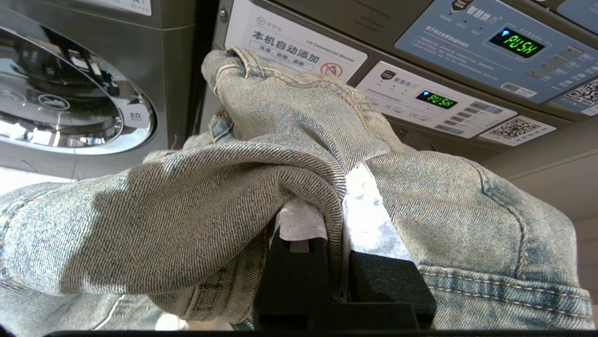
Prompt: How far back from the lens is point (x=567, y=128), in mm?
Response: 578 millimetres.

Prompt: Please tell me the depth of point (x=276, y=46) as seen from the camera. (Unit: mm)
Response: 435 millimetres.

Prompt: Estimate how far from the lens the green display near (x=437, y=100) is. (Unit: mm)
Response: 502 millimetres.

Prompt: Report the depth value at point (x=33, y=178). (Unit: mm)
Response: 1038 millimetres.

